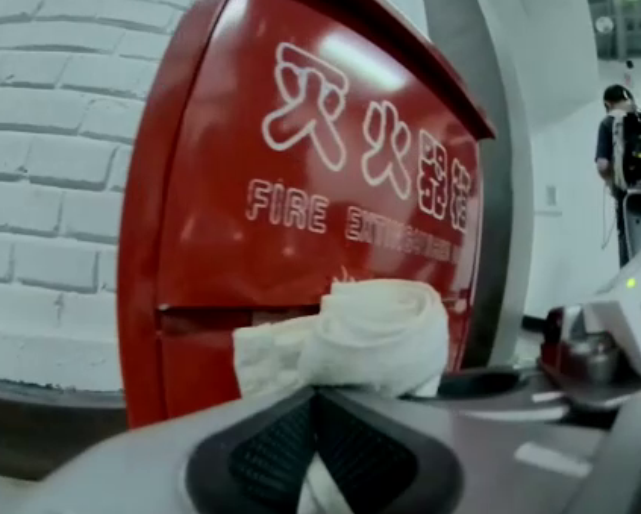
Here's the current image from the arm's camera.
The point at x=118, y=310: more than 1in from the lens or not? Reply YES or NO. YES.
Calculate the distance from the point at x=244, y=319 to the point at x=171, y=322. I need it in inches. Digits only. 1.4
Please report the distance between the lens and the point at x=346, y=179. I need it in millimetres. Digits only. 122
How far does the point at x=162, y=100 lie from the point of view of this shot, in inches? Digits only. 2.8
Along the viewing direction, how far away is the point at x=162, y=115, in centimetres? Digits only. 7.1
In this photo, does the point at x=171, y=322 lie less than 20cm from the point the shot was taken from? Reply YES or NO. YES.
